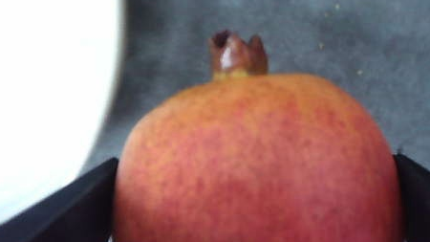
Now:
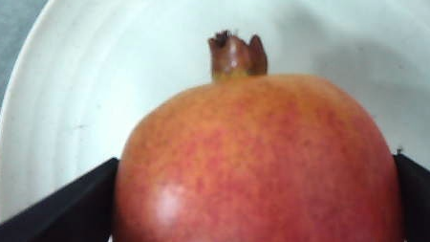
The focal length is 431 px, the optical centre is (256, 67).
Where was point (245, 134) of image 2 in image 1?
moved
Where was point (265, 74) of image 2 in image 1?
moved
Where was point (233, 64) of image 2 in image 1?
moved
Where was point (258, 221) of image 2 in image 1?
moved
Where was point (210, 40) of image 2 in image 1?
moved
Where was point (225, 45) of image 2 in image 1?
moved
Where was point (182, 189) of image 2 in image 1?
moved
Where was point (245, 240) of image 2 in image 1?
moved
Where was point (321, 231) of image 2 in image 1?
moved
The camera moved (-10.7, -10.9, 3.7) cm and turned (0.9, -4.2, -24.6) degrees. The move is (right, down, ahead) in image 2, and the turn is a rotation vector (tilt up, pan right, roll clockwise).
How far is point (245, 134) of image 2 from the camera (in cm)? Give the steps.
In image 1: it moved, so can't triangulate
Depth ≈ 8.9 cm
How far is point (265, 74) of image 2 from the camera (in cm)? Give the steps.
In image 1: it moved, so can't triangulate
Depth ≈ 11.0 cm
